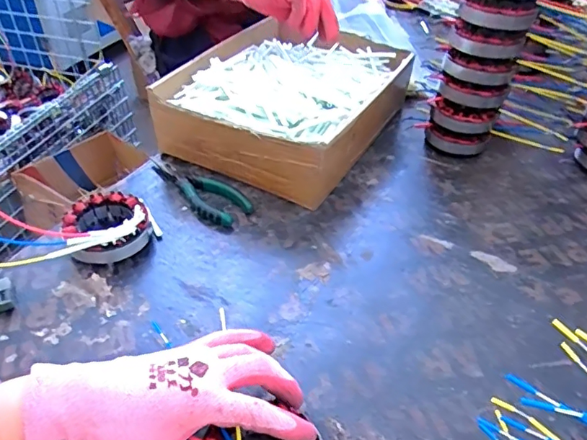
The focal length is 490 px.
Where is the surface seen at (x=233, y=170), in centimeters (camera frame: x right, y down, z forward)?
(-7.2, -5.9, 59.1)

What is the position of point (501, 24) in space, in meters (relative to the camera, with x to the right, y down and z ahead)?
(0.237, -0.223, 0.566)

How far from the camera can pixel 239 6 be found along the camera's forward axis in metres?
0.99

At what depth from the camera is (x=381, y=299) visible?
0.48m

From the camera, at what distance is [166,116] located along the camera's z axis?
58.6 centimetres

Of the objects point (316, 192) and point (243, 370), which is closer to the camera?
point (243, 370)

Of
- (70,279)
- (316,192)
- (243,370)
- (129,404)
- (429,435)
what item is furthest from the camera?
(316,192)

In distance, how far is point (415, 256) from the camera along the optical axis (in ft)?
1.74

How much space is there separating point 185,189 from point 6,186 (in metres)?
0.68

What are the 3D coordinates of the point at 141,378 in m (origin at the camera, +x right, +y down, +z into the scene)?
(-0.097, 0.101, 0.313)

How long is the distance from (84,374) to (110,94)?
3.741 feet

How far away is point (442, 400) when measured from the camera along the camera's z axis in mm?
402

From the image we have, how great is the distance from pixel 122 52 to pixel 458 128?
1.74 metres

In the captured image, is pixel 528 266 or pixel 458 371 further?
pixel 528 266

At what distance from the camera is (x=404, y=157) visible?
0.68 m

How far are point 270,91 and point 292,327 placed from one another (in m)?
0.29

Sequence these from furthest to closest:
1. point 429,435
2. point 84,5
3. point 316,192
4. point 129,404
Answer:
point 84,5 → point 316,192 → point 429,435 → point 129,404

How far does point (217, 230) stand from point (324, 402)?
0.750 ft

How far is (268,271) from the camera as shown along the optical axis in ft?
1.65

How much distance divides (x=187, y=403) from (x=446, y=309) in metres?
0.27

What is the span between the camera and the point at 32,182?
1.06 meters

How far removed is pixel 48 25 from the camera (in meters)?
1.35

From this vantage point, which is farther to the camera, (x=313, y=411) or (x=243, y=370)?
(x=313, y=411)
